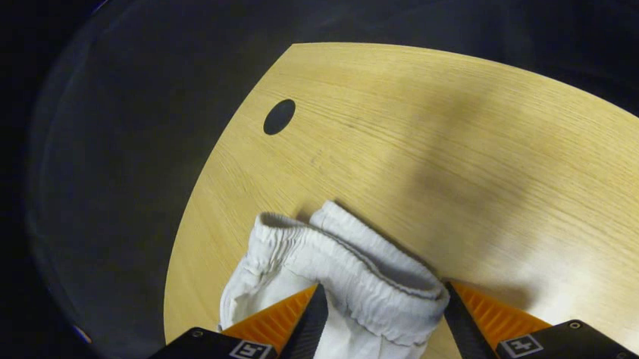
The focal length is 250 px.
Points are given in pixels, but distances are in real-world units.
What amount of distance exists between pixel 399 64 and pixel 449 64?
0.057 meters

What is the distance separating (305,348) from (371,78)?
27.5 cm

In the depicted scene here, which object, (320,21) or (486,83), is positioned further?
(320,21)

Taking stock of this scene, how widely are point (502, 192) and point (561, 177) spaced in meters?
0.047

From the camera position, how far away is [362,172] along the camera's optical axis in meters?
0.211

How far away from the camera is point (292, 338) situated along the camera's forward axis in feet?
0.285

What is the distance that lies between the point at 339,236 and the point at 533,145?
0.163 metres

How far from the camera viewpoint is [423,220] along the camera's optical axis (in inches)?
6.37

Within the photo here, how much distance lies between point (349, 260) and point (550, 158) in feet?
0.533

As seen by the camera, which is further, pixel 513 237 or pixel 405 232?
pixel 405 232

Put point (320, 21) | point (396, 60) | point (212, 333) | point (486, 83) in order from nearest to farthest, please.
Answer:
point (212, 333) → point (486, 83) → point (396, 60) → point (320, 21)

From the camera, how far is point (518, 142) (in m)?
0.134

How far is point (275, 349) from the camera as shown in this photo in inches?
3.01

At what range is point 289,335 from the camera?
89 mm

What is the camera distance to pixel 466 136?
16.3 centimetres

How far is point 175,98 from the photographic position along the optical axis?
393 mm

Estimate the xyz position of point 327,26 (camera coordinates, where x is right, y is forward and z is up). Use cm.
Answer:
(-0.4, 41.4, 34.9)

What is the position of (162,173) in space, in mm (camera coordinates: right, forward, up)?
(-329, 442, 25)

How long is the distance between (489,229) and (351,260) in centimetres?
9.5

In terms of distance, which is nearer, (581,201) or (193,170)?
(581,201)

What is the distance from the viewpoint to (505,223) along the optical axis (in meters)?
0.124

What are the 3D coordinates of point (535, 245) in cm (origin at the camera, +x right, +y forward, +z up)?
(13.1, 10.6, -4.3)

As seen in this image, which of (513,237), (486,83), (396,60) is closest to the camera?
(513,237)
